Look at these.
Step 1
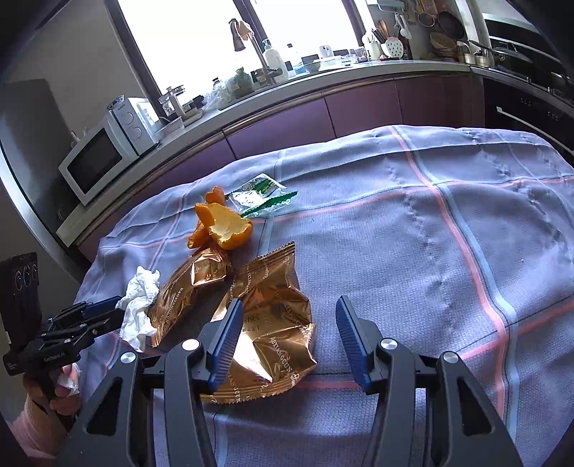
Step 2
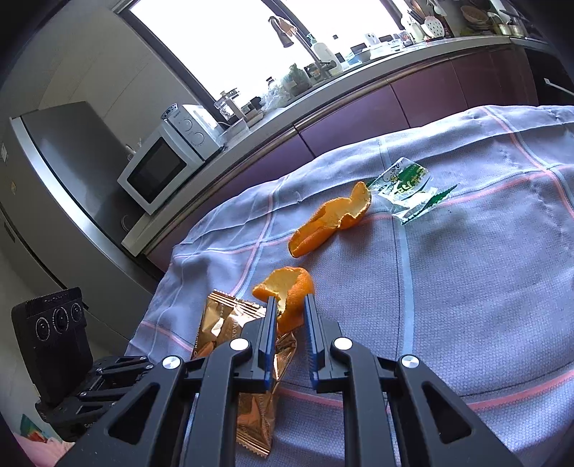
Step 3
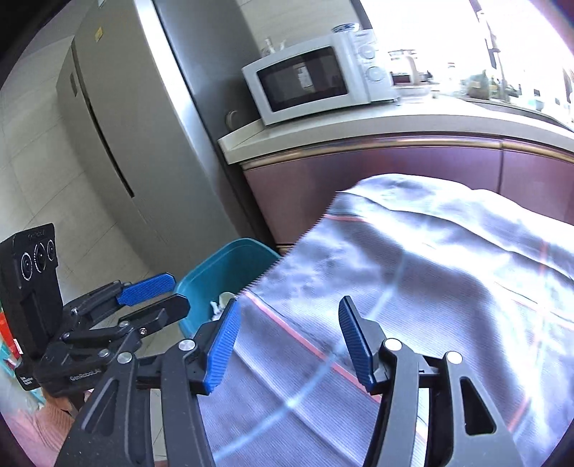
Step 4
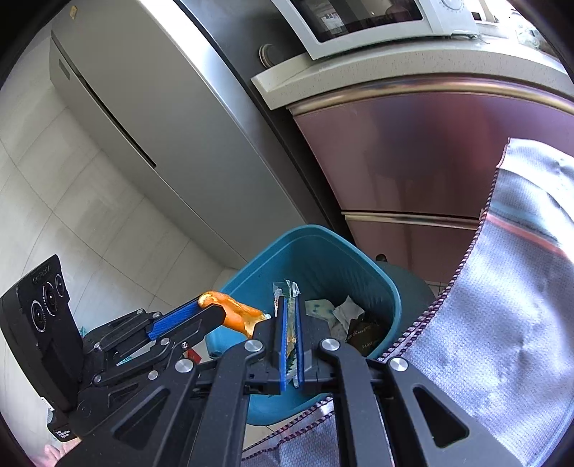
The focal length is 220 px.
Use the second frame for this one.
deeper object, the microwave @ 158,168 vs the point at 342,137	microwave @ 158,168
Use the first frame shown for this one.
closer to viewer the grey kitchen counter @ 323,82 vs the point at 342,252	point at 342,252
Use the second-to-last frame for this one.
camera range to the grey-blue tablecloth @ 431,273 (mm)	169
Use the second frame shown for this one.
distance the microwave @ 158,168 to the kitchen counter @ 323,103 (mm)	676
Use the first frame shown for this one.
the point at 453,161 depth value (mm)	182
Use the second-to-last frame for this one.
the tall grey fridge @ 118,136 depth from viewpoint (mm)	552
